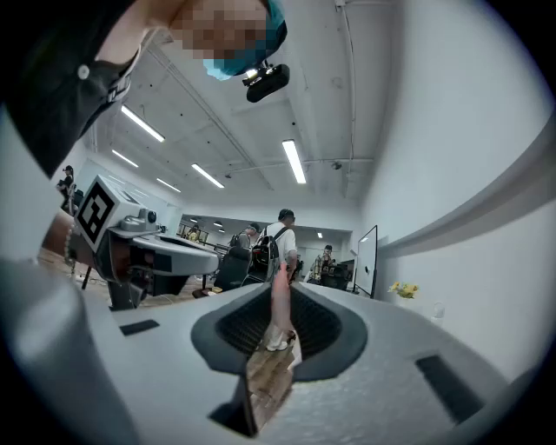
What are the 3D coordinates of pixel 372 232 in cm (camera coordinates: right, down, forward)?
(133.4, 17.4, 164.0)

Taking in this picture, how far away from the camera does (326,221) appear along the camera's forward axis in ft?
11.98

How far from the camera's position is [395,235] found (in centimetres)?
118.9

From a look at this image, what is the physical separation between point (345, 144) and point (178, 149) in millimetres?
5003

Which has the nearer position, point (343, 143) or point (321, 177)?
point (343, 143)

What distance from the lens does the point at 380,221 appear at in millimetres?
1736

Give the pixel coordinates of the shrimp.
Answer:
[280,291]

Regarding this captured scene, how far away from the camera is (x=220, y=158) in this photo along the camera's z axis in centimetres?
381.5

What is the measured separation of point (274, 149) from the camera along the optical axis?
291.7 cm

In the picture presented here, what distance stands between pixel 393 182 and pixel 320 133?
1.54 metres

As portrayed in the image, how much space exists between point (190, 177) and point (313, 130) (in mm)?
5917

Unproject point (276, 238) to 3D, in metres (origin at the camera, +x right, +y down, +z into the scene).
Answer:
(-0.019, 0.195, 1.388)

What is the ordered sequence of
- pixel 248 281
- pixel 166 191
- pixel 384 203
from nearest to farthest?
pixel 248 281
pixel 384 203
pixel 166 191

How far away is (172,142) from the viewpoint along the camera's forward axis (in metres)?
3.26

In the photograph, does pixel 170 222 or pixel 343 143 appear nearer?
pixel 343 143

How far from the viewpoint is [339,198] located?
12.117ft

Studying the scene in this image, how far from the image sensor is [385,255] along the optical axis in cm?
169.9

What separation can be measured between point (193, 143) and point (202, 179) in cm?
239.7
